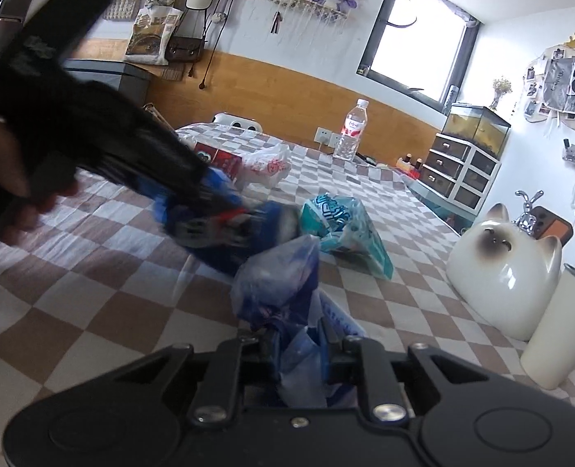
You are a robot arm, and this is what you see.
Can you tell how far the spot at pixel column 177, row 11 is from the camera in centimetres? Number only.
127.4
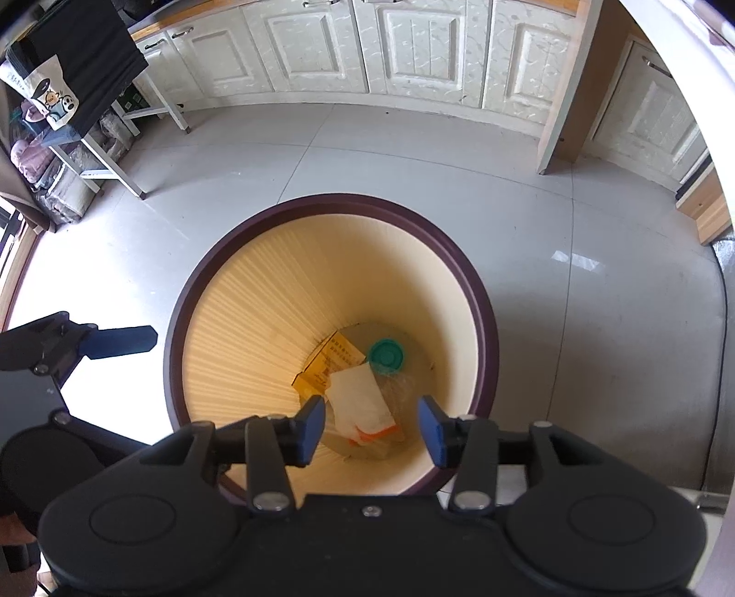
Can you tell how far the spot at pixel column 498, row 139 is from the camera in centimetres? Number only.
86.3
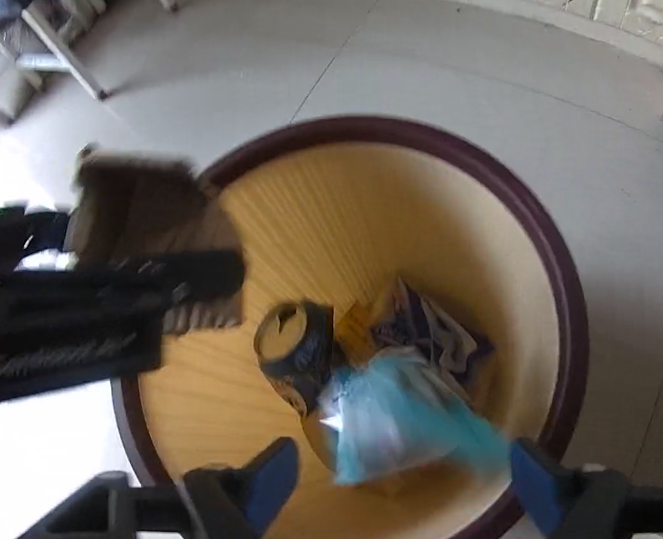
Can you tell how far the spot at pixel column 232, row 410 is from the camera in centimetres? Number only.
32.5
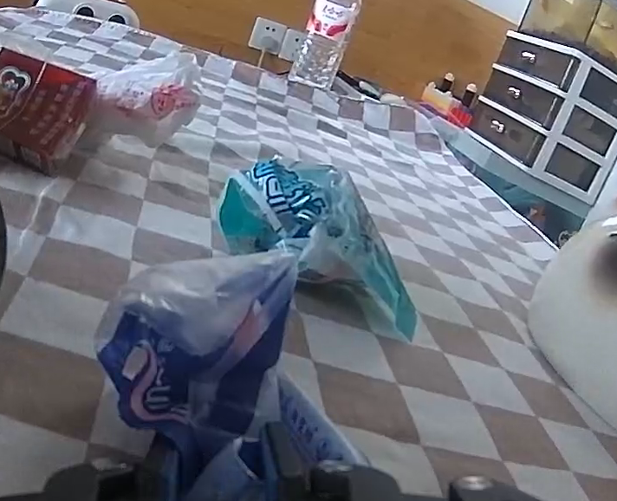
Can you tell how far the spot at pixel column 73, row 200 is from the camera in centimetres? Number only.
30.2
